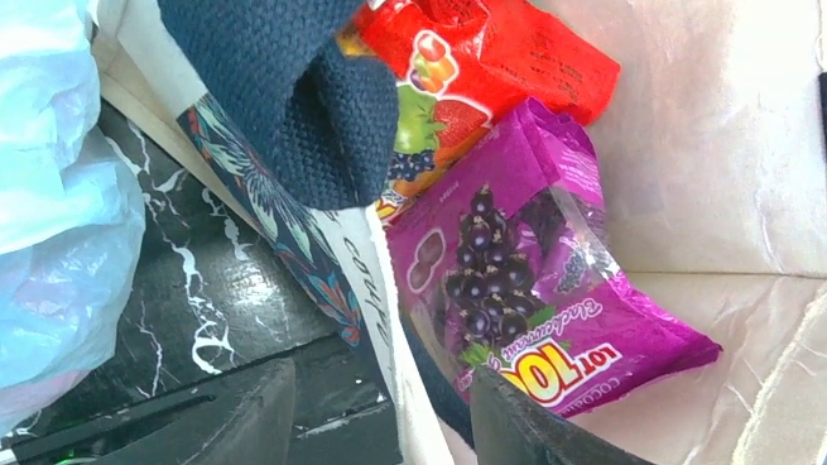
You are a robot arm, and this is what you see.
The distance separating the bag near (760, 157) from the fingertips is 21.2 centimetres.
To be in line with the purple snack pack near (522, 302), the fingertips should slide 6.7 centimetres to the right.
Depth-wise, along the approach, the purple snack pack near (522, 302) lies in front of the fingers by 8.9 centimetres.
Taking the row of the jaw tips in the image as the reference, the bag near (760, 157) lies above it.
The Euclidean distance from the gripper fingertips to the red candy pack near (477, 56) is 18.0 centimetres.
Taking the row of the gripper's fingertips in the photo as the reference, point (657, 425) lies below it.
